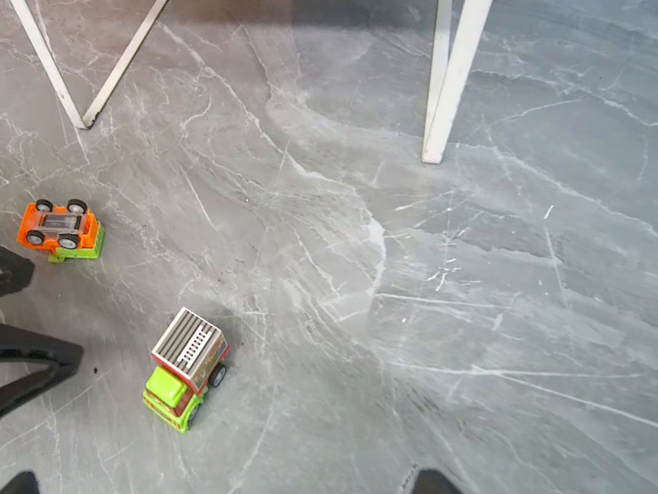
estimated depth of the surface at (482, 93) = 369 mm.
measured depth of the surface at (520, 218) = 308 mm.
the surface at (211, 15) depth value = 427 mm.
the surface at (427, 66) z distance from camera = 386 mm.
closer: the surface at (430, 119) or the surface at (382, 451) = The surface at (382, 451).
